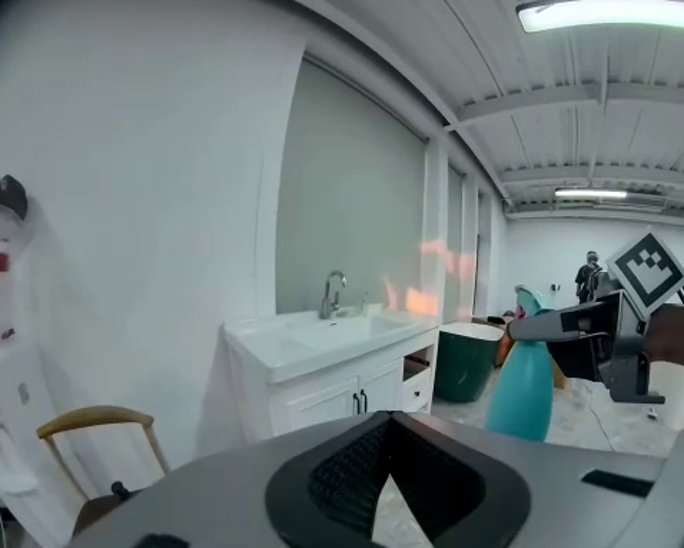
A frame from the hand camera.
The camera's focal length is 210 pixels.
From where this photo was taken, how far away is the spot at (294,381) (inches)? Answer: Measured from the camera, the spot at (294,381) is 23.3 in away.
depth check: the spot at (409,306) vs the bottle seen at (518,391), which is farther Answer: Measured from the camera, the farther of the spot at (409,306) and the bottle seen at (518,391) is the spot at (409,306).
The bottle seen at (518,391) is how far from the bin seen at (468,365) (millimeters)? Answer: The bottle seen at (518,391) lies at a distance from the bin seen at (468,365) of about 1497 mm.
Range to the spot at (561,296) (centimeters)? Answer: The z-distance from the camera to the spot at (561,296) is 313.7 cm.
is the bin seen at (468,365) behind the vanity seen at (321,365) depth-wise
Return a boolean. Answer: True
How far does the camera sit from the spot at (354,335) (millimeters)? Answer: The camera is separated from the spot at (354,335) by 848 mm.
